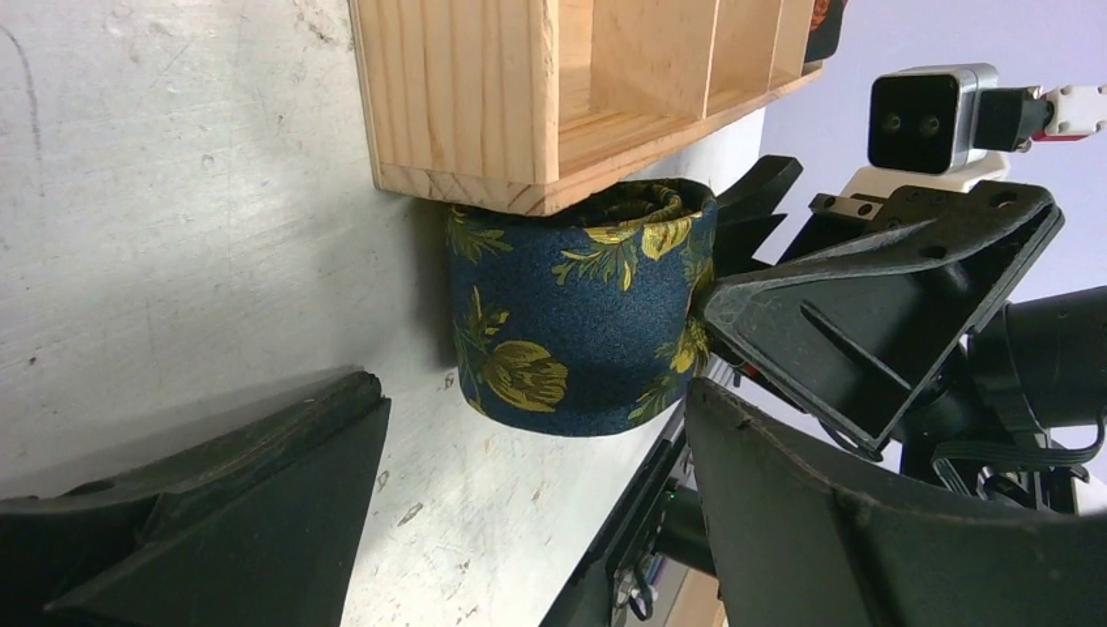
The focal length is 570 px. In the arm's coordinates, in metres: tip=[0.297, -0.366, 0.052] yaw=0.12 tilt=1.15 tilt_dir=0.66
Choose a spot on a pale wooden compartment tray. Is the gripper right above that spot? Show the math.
Pale wooden compartment tray: pixel (531, 97)
Spot straight below the gripper: (531, 384)
Gap right in the picture ≈ -0.013 m
Gap up in the picture ≈ 0.071 m
Picture right, in the arm's axes = (cos(yaw), sin(yaw)) = (cos(0.12), sin(0.12)) = (0.993, 0.120)
Picture up, in the arm's axes = (-sin(yaw), cos(yaw)) = (-0.120, 0.993)
Move = gap right · picture right + gap up · picture up = -0.013 · (0.993, 0.120) + 0.071 · (-0.120, 0.993) = (-0.021, 0.069) m
New position = tip + move = (0.297, -0.366) + (-0.021, 0.069) = (0.276, -0.297) m
Distance to move = √((-0.021)² + 0.069²) = 0.072 m
Lined up (within 0.02 m)? 0.072 ≥ 0.02, so no
